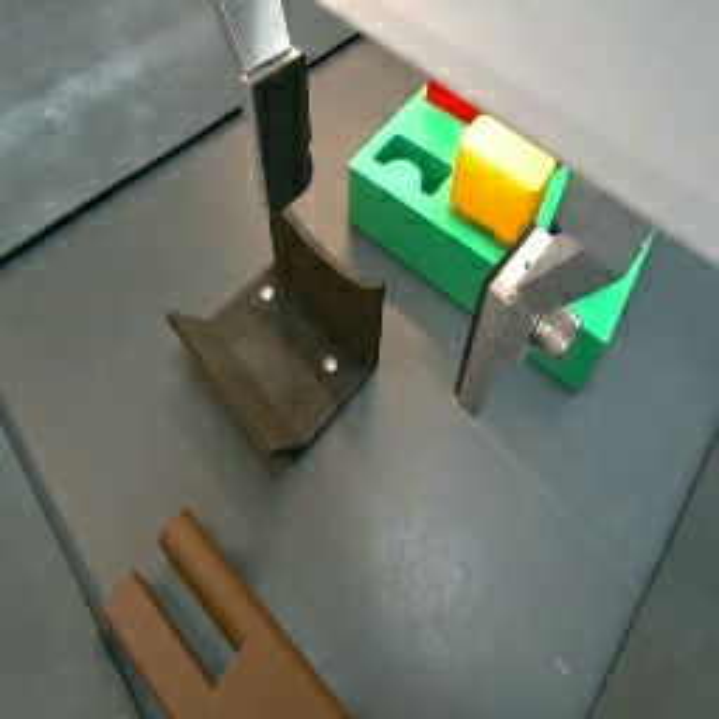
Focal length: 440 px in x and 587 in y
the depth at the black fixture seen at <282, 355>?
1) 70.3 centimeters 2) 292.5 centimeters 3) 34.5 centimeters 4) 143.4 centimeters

3

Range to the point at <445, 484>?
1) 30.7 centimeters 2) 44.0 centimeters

1

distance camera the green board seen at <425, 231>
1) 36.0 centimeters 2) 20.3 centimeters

1

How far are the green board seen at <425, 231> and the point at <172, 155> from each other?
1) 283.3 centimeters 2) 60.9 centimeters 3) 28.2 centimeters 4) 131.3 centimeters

3

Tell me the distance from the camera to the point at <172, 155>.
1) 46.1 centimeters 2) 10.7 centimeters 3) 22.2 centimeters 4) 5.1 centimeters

1

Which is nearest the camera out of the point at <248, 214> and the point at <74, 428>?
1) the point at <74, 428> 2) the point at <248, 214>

1

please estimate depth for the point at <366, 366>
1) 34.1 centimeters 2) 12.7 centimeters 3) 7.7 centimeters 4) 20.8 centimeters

1

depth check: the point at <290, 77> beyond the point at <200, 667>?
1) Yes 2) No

2

